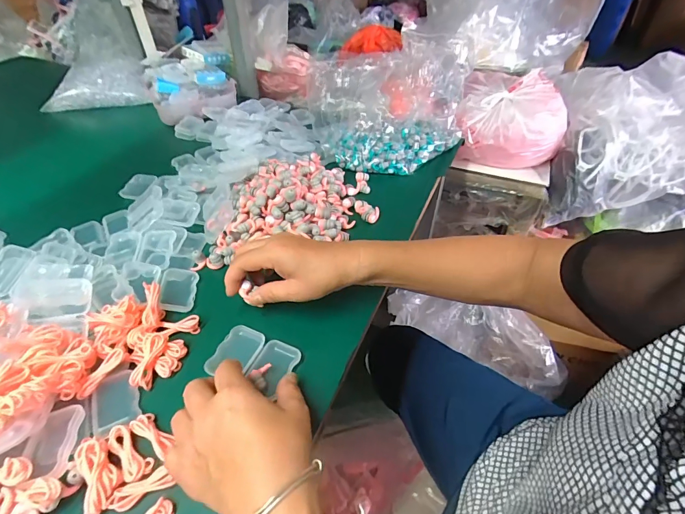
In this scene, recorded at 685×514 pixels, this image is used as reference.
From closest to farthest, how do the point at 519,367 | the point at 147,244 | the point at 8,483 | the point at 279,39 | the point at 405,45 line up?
the point at 8,483, the point at 147,244, the point at 405,45, the point at 279,39, the point at 519,367

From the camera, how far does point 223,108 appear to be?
71.3 cm

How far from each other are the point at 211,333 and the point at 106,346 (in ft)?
0.298

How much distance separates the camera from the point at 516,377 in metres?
0.845

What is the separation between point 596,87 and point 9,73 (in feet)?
4.901

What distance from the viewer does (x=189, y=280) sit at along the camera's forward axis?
42.1 centimetres

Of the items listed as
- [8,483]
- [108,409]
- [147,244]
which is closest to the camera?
[8,483]

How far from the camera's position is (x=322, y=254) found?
1.114 ft

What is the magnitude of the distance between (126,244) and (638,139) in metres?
0.866

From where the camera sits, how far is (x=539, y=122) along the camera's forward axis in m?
0.656

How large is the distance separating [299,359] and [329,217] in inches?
7.43

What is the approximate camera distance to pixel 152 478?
10.71 inches

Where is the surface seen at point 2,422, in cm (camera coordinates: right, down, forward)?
(-23.4, 11.3, 25.2)

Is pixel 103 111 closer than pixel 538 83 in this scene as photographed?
No

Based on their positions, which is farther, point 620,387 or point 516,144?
point 516,144

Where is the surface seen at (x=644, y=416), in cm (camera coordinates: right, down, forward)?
(18.8, 9.9, 22.8)

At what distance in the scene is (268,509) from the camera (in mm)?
204

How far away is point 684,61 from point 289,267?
0.876 m

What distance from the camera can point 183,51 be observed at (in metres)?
0.849

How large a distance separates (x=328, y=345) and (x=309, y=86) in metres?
0.565

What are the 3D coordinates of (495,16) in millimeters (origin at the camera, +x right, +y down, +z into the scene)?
(339, -534, 815)

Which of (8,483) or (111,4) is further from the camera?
(111,4)

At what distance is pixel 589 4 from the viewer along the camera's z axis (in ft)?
3.099
